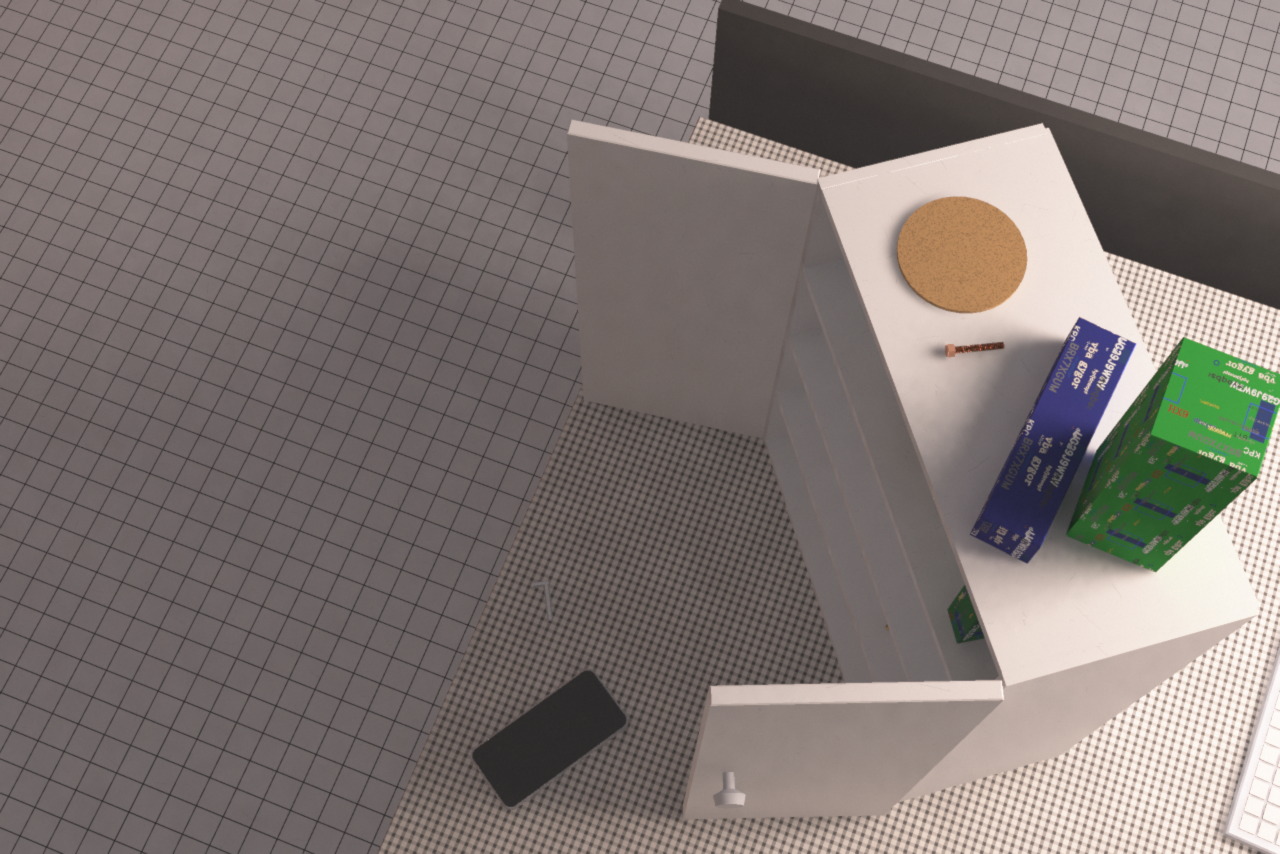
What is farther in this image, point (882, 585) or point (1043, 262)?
point (882, 585)

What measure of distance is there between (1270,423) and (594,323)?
2.492 ft

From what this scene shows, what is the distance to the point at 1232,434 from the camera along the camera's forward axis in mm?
959

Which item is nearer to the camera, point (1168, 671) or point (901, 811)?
point (1168, 671)

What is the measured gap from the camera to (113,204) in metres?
2.57

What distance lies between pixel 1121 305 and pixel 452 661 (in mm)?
1333

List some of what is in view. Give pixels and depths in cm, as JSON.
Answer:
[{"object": "coaster", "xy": [962, 254], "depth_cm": 122.2}, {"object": "hex key", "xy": [547, 597], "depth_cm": 168.5}]

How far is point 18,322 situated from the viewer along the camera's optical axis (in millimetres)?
2494

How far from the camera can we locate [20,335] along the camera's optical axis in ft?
8.15

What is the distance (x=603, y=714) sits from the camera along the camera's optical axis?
1635 mm

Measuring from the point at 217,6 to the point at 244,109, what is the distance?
0.713 ft

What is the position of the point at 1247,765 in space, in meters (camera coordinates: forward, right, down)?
(1.617, 0.621, 0.346)

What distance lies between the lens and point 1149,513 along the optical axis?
3.452 feet

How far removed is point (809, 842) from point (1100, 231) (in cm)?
85.1

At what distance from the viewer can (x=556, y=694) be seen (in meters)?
1.64

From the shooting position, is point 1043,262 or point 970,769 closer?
point 1043,262

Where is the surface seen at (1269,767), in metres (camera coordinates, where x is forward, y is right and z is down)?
(1.612, 0.641, 0.347)

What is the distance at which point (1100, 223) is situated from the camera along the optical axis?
6.367ft
